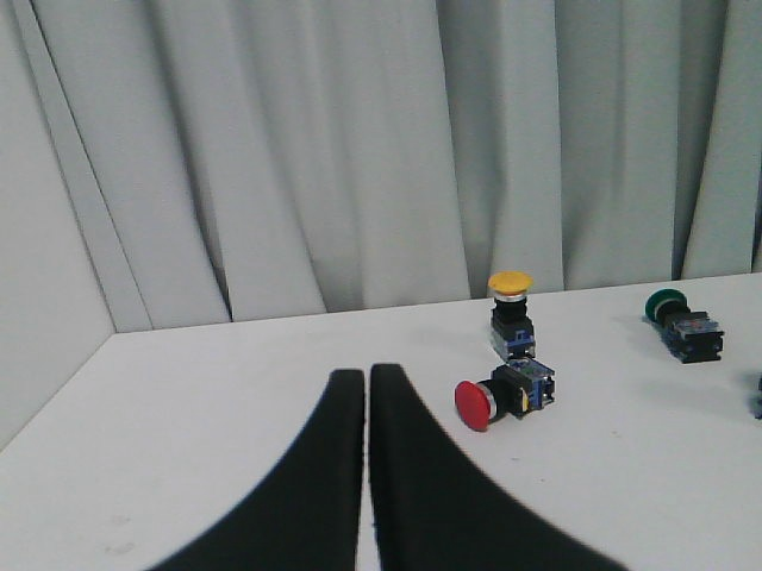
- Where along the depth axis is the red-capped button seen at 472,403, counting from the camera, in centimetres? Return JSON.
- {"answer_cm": 44.7}
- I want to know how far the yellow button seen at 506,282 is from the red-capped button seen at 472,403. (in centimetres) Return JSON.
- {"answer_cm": 12.6}
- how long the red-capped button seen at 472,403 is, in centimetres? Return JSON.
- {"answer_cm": 3.9}
